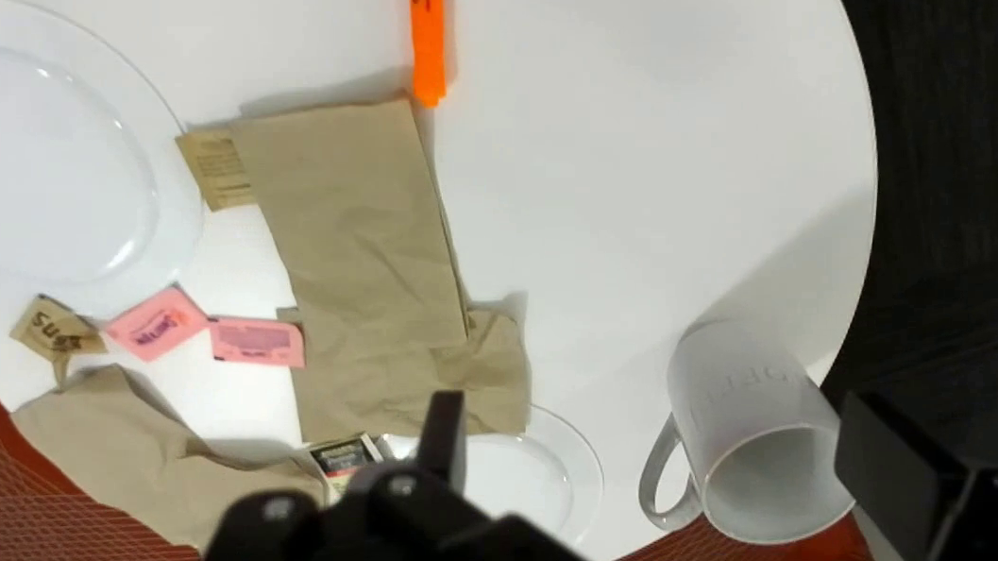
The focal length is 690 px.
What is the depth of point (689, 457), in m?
0.391
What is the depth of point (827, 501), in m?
0.392
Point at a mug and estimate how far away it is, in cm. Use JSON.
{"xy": [752, 422], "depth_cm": 35.7}
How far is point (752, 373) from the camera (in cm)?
39.0
